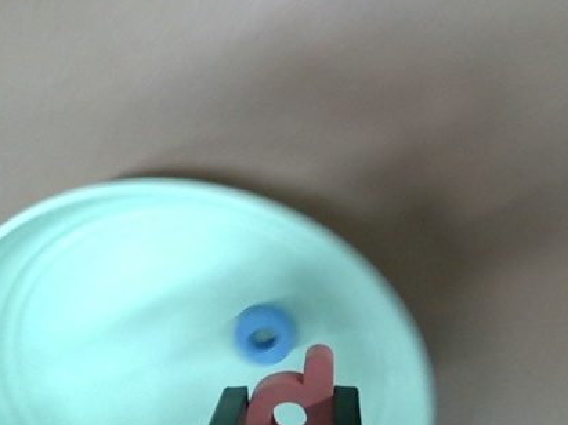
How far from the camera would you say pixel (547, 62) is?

18.4 centimeters

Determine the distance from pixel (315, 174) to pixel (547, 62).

9.3 centimeters

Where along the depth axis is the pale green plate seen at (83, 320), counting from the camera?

23.0 centimeters

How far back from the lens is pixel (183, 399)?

23.9 centimeters

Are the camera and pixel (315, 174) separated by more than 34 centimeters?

no

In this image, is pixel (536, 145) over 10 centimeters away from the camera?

yes

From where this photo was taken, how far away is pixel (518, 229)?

20.5 centimeters

